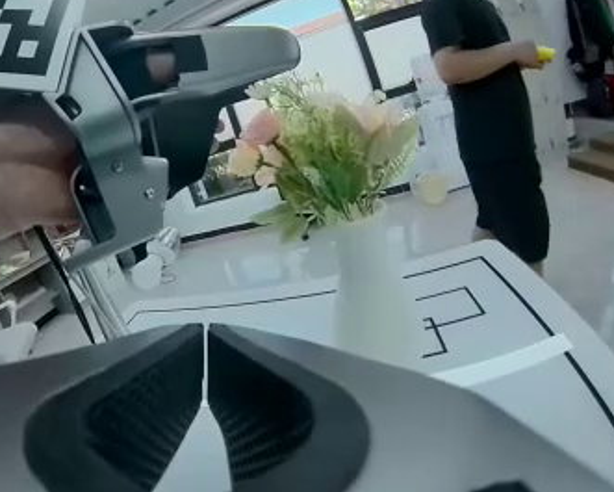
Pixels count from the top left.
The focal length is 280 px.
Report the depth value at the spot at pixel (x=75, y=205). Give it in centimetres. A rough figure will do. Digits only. 11
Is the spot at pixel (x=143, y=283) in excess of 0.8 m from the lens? No.
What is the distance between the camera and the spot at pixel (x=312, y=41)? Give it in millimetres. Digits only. 2788
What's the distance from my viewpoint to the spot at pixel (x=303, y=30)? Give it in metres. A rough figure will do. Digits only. 2.73
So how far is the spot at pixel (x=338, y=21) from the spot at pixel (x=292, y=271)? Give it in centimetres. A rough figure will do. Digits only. 281
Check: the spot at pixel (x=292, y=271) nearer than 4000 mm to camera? Yes.
